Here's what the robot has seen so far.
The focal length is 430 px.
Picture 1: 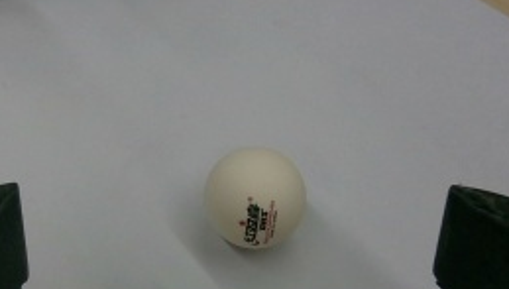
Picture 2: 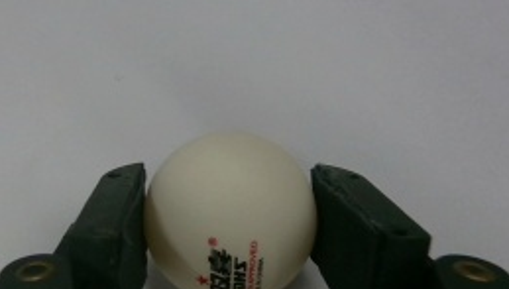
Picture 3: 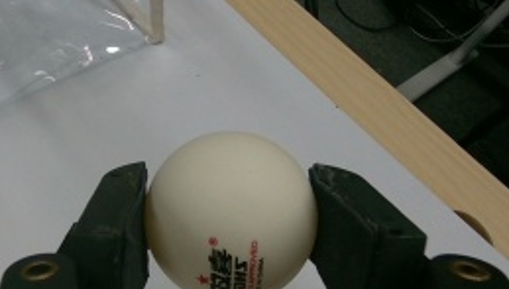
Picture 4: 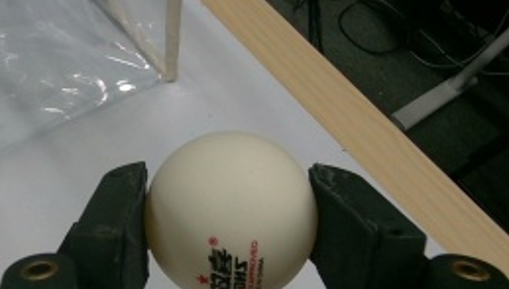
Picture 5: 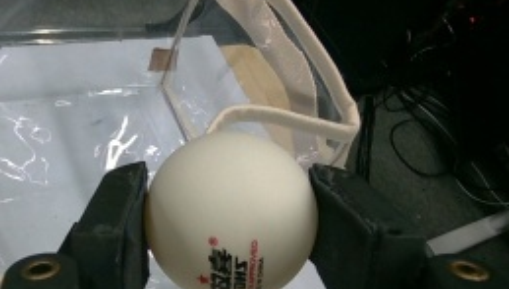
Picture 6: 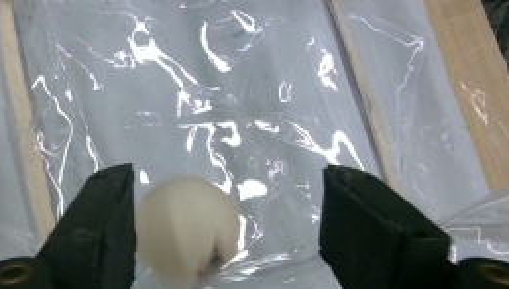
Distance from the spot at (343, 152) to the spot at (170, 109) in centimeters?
12.9 cm

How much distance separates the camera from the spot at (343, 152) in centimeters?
32.0 cm

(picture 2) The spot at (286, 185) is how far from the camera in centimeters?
8.4 cm

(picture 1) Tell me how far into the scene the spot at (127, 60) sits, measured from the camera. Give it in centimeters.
22.5 cm

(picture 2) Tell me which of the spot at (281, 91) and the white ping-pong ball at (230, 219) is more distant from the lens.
the spot at (281, 91)

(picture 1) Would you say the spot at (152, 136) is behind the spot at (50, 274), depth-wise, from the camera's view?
yes

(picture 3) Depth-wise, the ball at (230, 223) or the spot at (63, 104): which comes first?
the ball at (230, 223)

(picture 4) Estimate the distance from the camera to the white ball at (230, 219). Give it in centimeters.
8.0 cm

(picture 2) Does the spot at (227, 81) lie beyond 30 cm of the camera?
no

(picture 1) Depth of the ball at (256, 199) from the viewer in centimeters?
15.1 cm

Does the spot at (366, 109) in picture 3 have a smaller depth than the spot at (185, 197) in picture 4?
no

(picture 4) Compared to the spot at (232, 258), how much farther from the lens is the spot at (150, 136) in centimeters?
23.5 cm

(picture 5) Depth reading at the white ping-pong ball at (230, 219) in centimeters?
8.1 cm

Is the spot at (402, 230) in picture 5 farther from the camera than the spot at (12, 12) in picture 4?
no

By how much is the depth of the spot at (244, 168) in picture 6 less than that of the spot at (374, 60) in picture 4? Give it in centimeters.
129.8 cm

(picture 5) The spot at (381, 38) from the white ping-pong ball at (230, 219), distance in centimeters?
163.0 cm

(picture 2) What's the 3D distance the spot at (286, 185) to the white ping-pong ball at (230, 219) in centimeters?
1.3 cm

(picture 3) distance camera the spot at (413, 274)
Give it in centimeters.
7.5 cm

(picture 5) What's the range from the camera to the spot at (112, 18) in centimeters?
40.7 cm

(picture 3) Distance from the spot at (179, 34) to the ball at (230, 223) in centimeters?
30.8 cm

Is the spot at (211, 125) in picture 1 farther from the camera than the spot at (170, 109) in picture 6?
no

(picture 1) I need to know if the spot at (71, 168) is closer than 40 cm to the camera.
yes

